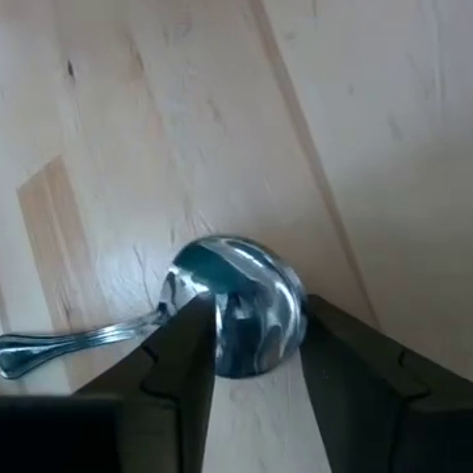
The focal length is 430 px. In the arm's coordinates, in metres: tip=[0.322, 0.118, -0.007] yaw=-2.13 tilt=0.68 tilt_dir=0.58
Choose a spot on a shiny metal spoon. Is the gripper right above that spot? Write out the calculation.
Shiny metal spoon: pixel (226, 267)
Spot straight below the gripper: (260, 310)
Gap right in the image ~ -0.009 m
Gap up in the image ~ 0.011 m
Image right, in the arm's axes = (cos(yaw), sin(yaw)) = (cos(-2.13), sin(-2.13)) = (-0.531, -0.848)
Image up, in the arm's axes = (-sin(yaw), cos(yaw)) = (0.848, -0.531)
Move = gap right * image right + gap up * image up = -0.009 * (-0.531, -0.848) + 0.011 * (0.848, -0.531) = (0.014, 0.002) m
Goal = tip + move = (0.322, 0.118) + (0.014, 0.002) = (0.336, 0.120) m
Distance to move = sqrt(0.014**2 + 0.002**2) = 0.014 m
Lined up (within 0.02 m)? 0.014 < 0.02, so yes
